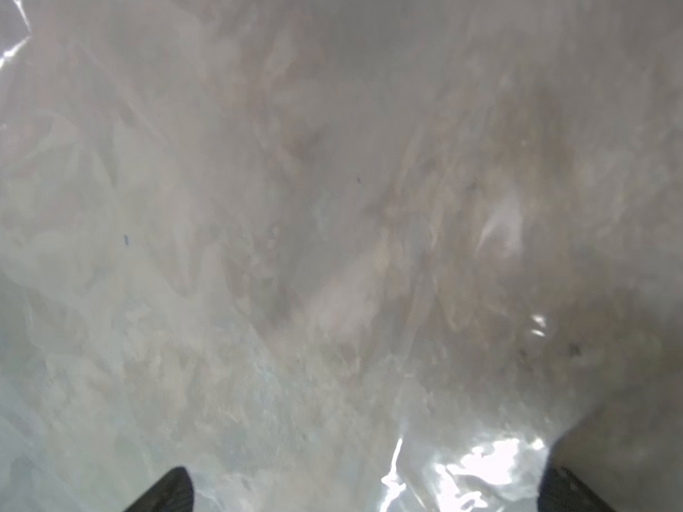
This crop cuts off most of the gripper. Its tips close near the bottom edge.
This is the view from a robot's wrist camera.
the vacuum bag located at x=245, y=246 left or right of hand: Left
the vacuum bag located at x=245, y=246 forward separation from the gripper tips along the gripper's axis: 5 cm
